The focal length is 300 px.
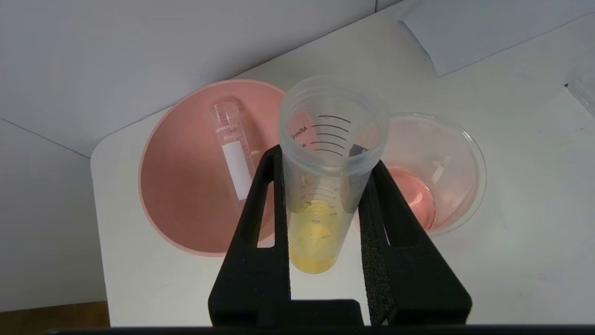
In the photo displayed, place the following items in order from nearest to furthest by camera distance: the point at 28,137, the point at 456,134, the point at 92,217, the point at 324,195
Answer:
the point at 324,195, the point at 456,134, the point at 28,137, the point at 92,217

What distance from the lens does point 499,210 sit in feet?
0.849

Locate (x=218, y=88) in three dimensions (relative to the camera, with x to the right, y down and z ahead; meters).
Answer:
(-0.068, -0.069, 0.269)

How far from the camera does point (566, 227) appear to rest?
245mm

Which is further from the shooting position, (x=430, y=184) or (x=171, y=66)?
(x=171, y=66)

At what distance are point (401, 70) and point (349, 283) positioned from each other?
0.224 metres

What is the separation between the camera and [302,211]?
0.362 ft

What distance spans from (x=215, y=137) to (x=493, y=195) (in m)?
0.253

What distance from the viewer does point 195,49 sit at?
0.307 meters

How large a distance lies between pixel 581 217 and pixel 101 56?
0.440 m

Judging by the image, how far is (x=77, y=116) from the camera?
0.318 meters

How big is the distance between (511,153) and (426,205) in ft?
0.306

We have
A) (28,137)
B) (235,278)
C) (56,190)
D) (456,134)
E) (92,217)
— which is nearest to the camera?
(235,278)

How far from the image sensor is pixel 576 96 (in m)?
0.278

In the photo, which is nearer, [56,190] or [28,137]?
[28,137]

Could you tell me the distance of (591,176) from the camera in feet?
0.835

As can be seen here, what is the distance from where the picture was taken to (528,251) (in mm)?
244

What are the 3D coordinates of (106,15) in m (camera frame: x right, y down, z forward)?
(-0.155, -0.123, 0.245)

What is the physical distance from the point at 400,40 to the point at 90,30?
30.5 cm

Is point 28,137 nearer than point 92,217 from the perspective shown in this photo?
Yes

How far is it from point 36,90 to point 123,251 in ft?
0.571

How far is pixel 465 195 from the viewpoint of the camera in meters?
0.185

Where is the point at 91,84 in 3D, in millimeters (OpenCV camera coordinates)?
(-201, -79, 294)
